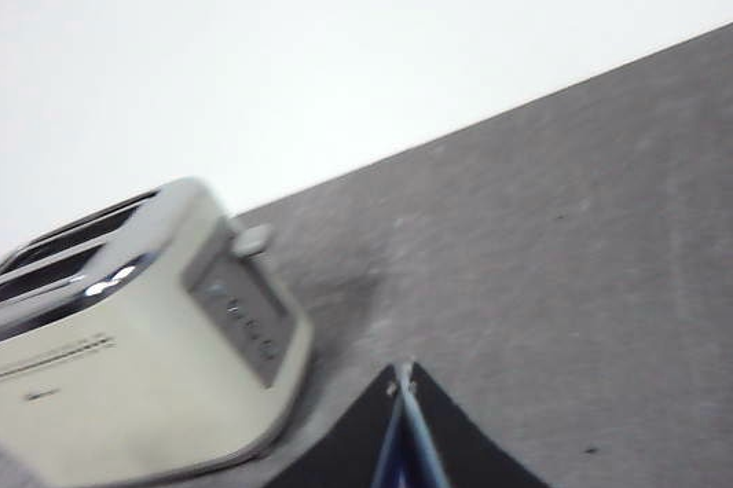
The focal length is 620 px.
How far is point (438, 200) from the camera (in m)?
0.66
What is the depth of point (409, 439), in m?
0.11
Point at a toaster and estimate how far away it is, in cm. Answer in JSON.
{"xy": [131, 348], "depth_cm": 38.9}
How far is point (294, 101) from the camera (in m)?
0.80
